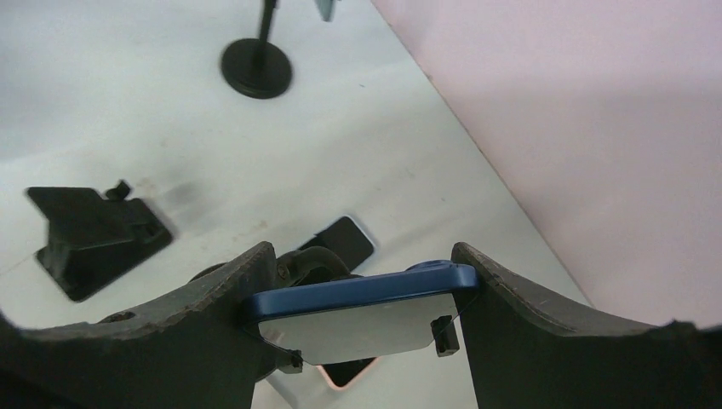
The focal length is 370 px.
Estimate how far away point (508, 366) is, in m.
0.089
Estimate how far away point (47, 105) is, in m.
0.445
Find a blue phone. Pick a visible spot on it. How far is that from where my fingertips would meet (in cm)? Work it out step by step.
Where the fingertips would meet: pixel (362, 249), depth ≈ 14.9 cm
Blue phone: pixel (346, 319), depth ≈ 11.4 cm
Ahead = object depth - fingertip depth = 11.4 - 14.9 = -3.5 cm
Right of the fingertips ≈ -0.5 cm
Down from the fingertips ≈ 1.8 cm
Total distance = √(ahead² + right² + down²) = √((-3.5)² + (-0.5)² + 1.8²) = 4.0 cm
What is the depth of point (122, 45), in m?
0.516
